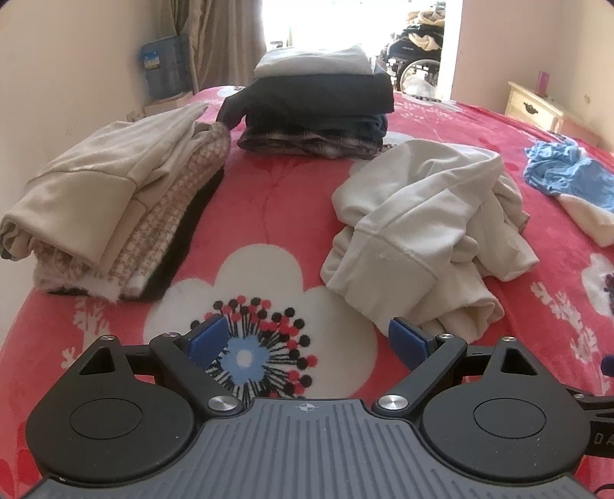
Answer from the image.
1. Give the 3D distance separating pixel <408, 356> and pixel <368, 356>. Reply in plain English.
Pixel <368, 356> lies at a distance from pixel <408, 356> of about 140 millimetres.
2. Work out how far pixel <195, 77> is from the camera's viewpoint. Reply in plain English.
Pixel <195, 77> appears at a camera distance of 1428 millimetres.
3. What's the distance from my viewpoint to the red flowered blanket at pixel <269, 192>? Reply in plain English.
The distance from the camera to the red flowered blanket at pixel <269, 192> comes out to 412 millimetres.
4. Verify: pixel <337, 354> has smaller depth from the camera than the blue crate at pixel <165, 65>. Answer yes or no.
yes
5. Tell me how far into the scene pixel <201, 266> sits, measured from the camera. Reply in plain English.
Pixel <201, 266> is at a depth of 317 millimetres.
6. In three-dimensional space, how far apart are the blue crate at pixel <165, 65> and the red flowered blanket at pixel <269, 192>? Reply in plain English.
The direct distance between the blue crate at pixel <165, 65> and the red flowered blanket at pixel <269, 192> works out to 1479 millimetres.
7. How far from the camera would you say pixel <408, 356> is? Reply in plain English.
The depth at pixel <408, 356> is 110 millimetres.
